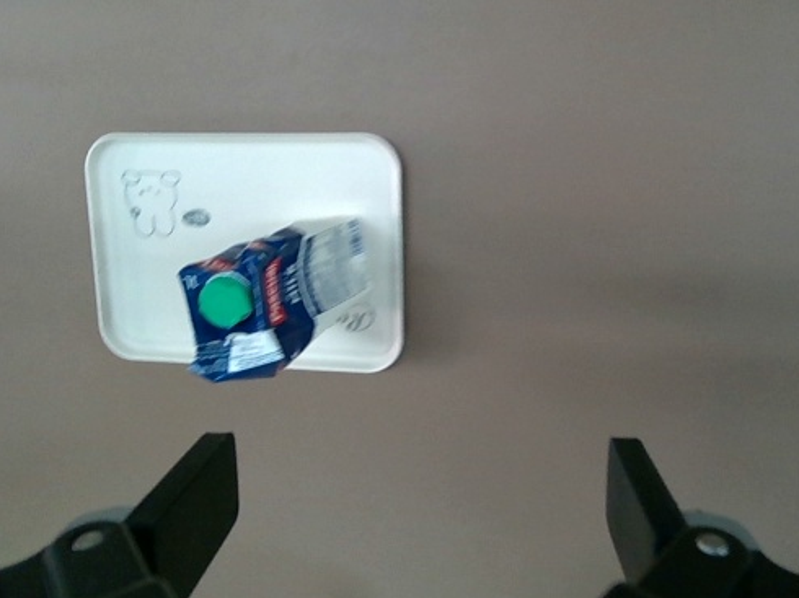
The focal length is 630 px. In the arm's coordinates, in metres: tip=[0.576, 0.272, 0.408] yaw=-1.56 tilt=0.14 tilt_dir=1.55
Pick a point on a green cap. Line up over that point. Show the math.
Green cap: pixel (225, 299)
Where the gripper would land: (519, 239)
Error right in the picture: about -0.172 m
Error up in the picture: about -0.011 m
Picture right, in the arm's axes = (cos(yaw), sin(yaw)) = (cos(-1.56), sin(-1.56)) = (0.011, -1.000)
Picture up, in the arm's axes = (-sin(yaw), cos(yaw)) = (1.000, 0.011)
Move = error right * picture right + error up * picture up = -0.172 * (0.011, -1.000) + (-0.011) * (1.000, 0.011) = (-0.013, 0.172) m
Target = tip + move = (0.576, 0.272) + (-0.013, 0.172) = (0.563, 0.444) m
Length of the move = sqrt((-0.013)^2 + 0.172^2) = 0.172 m
Already lined up (within 0.02 m)? 0.172 >= 0.02, so no
